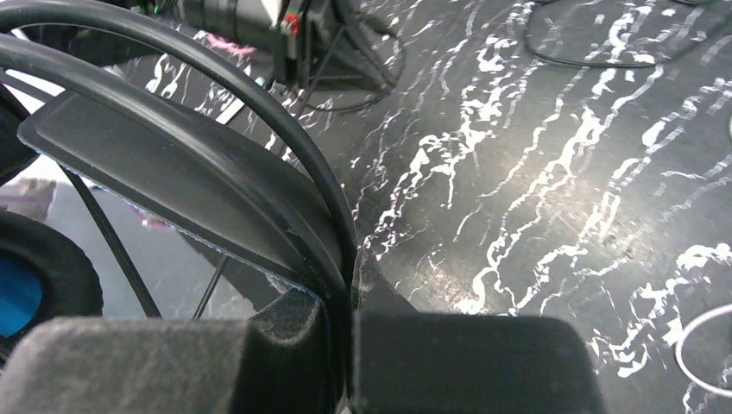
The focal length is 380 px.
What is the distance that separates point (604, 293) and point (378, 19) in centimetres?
41.6

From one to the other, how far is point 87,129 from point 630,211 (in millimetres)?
443

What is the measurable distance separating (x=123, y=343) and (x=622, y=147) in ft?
1.497

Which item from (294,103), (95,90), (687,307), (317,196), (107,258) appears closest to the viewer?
(95,90)

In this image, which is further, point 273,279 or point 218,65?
point 273,279

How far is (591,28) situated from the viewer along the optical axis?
1.289ft

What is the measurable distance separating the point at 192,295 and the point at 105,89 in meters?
0.573

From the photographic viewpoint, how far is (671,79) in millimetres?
367

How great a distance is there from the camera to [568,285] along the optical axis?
1.298 ft

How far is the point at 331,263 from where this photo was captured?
0.099 metres

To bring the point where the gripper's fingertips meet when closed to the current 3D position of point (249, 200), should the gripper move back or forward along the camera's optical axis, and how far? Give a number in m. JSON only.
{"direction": "back", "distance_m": 0.061}

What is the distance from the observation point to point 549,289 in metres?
0.402

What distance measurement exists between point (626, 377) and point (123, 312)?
2.408 feet

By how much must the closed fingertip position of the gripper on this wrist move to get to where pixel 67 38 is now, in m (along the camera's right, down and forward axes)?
(-0.194, -0.134, 0.100)

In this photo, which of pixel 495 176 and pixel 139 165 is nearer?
pixel 139 165

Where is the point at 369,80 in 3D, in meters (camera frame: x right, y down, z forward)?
(0.003, -0.116, 0.331)

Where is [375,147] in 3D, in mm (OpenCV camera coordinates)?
(11, -80, 479)

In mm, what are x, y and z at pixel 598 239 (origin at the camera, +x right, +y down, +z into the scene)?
(241, 30, 387)

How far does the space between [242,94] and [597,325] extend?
424mm

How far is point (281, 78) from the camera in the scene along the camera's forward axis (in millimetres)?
309

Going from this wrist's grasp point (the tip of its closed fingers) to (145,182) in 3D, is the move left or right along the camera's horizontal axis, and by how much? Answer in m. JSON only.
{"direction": "left", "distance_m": 0.044}

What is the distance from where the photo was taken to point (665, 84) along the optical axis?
36.8 cm

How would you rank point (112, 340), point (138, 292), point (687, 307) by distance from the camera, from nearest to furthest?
point (112, 340) < point (687, 307) < point (138, 292)

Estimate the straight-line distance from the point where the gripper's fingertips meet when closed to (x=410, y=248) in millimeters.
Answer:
317

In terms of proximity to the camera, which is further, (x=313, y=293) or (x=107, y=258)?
(x=107, y=258)

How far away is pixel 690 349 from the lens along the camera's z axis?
0.356 meters

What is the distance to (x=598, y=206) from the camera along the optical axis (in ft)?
1.271
